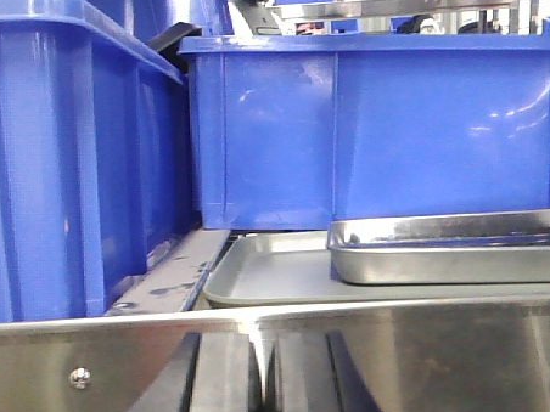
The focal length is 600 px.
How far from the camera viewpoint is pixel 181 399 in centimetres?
8.9

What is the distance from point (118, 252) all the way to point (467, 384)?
0.641ft

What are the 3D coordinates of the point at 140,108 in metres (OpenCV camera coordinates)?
(-0.098, -0.071, 0.430)

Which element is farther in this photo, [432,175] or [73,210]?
[432,175]

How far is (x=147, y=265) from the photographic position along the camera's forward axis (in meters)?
0.412

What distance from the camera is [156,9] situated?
0.706 metres

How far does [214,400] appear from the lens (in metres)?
0.089

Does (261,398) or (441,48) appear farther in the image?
(441,48)

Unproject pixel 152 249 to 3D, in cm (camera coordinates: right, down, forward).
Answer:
(-9.0, 3.2, 43.9)

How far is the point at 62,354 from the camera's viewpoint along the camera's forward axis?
27.2 cm

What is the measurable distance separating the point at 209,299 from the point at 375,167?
0.269 meters

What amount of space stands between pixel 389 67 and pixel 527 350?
32.5 cm

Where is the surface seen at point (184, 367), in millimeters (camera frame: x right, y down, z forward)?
(-15, 26, 98)

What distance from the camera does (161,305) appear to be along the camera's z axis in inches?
12.22

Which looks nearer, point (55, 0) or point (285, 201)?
point (55, 0)

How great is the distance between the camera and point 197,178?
22.16 inches

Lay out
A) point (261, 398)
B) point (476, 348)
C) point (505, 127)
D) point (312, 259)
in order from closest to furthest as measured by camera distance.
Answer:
point (261, 398), point (476, 348), point (312, 259), point (505, 127)

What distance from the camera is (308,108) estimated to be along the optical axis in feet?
1.778

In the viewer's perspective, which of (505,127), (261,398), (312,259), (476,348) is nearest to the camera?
(261,398)

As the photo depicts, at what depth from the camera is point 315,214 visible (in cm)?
55.9

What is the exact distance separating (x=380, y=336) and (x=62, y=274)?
0.498 feet

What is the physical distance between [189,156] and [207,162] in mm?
30

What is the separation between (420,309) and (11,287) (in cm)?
18.9
